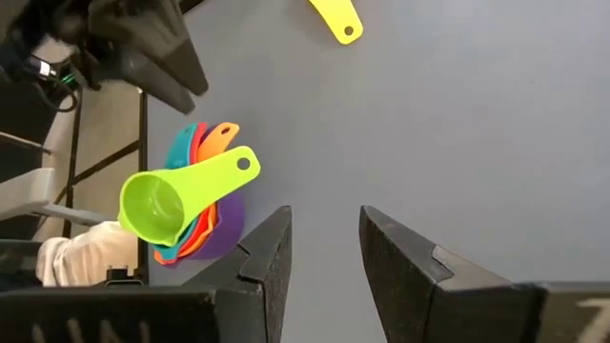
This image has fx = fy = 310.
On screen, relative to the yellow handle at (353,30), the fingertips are lower.
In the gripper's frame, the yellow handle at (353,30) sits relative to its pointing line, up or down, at 0.081m up.
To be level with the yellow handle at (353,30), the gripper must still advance 0.269m.
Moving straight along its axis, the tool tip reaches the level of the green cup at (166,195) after 0.151m.
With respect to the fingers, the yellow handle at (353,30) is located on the right.
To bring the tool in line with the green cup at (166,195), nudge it left.
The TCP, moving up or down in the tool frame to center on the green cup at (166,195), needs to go 0.059m down.
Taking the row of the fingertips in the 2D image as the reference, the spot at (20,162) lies above it.
